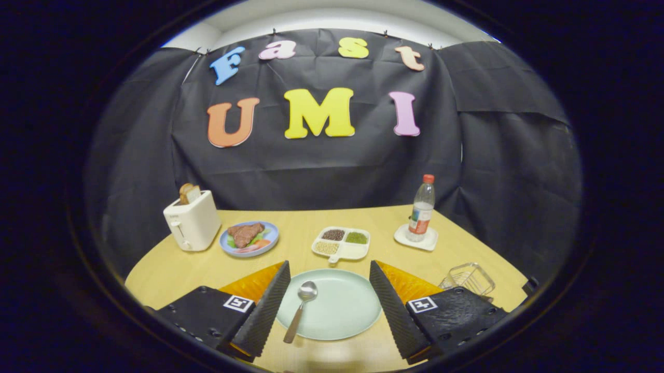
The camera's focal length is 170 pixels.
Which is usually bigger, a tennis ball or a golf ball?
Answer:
A tennis ball
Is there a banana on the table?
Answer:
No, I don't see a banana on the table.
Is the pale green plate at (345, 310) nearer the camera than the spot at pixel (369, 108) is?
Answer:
Yes
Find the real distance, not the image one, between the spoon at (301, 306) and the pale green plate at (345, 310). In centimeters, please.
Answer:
8.4 centimetres
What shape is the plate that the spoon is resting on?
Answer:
Round
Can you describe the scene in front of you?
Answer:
I see a light wooden table set with a pale green plate holding a spoon, a white toaster with bread, a plate of food that looks like meat, a divided dish, a bottle with a red cap and a small wire basket. Behind the table hangs a black cloth with colorful letters spelling "Fast UMI". My two gripper fingers reach in from the bottom of the view.
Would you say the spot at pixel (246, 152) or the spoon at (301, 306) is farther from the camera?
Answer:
The spot at pixel (246, 152)
